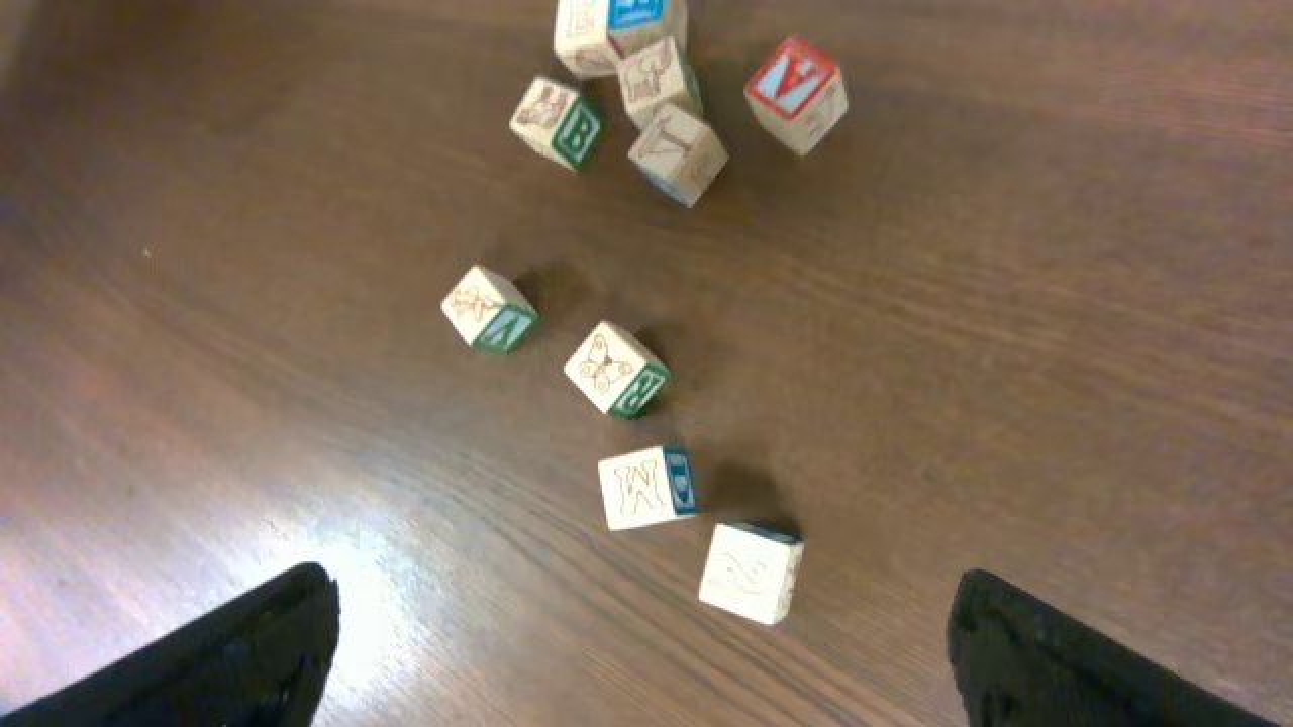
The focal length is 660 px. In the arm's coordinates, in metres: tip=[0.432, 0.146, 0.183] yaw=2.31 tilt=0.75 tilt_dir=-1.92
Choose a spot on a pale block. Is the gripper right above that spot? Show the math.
Pale block: at (752, 564)
Going straight down, the gripper lands at: (828, 541)
Offset right in the picture ≈ -0.024 m
Offset up in the picture ≈ -0.008 m
Picture right, in the arm's axes = (cos(yaw), sin(yaw)) = (cos(2.31), sin(2.31)) = (-0.674, 0.739)
Picture up, in the arm's axes = (-sin(yaw), cos(yaw)) = (-0.739, -0.674)
Move = offset right × picture right + offset up × picture up = -0.024 × (-0.674, 0.739) + (-0.008) × (-0.739, -0.674) = (0.022, -0.012) m
New position = tip + move = (0.432, 0.146) + (0.022, -0.012) = (0.454, 0.134) m
Distance to move = √(0.022² + (-0.012)²) = 0.025 m
Lined up (within 0.02 m)? 0.025 ≥ 0.02, so no
